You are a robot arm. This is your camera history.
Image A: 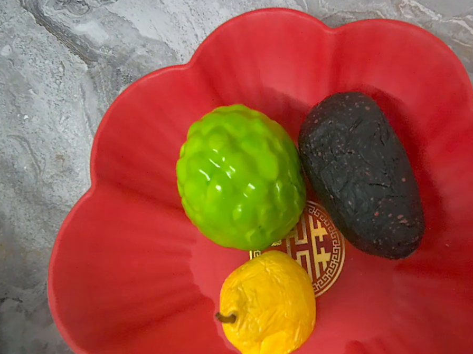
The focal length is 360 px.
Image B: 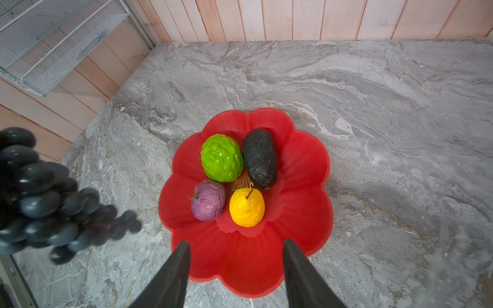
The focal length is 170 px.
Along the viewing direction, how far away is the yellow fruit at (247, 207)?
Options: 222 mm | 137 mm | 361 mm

222 mm

